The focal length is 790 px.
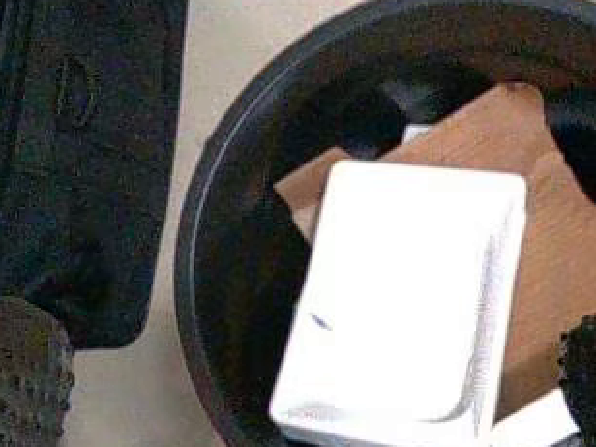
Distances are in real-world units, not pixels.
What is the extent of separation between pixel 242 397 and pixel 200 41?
0.359m

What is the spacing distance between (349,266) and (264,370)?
6.8 centimetres

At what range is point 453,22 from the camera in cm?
35.2

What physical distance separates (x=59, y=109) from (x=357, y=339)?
8.61 inches

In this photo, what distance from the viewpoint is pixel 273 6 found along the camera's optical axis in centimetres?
63.0

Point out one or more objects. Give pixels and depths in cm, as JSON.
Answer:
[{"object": "bin", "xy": [235, 167], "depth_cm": 36.9}]

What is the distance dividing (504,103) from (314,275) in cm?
12.8

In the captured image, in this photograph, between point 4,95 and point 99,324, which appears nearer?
point 4,95

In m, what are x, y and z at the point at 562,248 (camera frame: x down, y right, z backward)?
(0.013, 0.130, -0.388)

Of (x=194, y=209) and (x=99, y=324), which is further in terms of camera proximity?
(x=99, y=324)

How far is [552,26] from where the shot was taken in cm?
33.4

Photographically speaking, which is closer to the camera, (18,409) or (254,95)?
(18,409)

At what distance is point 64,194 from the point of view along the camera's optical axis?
18.18 inches

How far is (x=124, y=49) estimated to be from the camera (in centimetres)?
52.4

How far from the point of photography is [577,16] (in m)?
0.322

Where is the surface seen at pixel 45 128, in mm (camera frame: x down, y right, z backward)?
(-53, -143, -439)

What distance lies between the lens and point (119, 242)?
1.762ft

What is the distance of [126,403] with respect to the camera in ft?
1.992
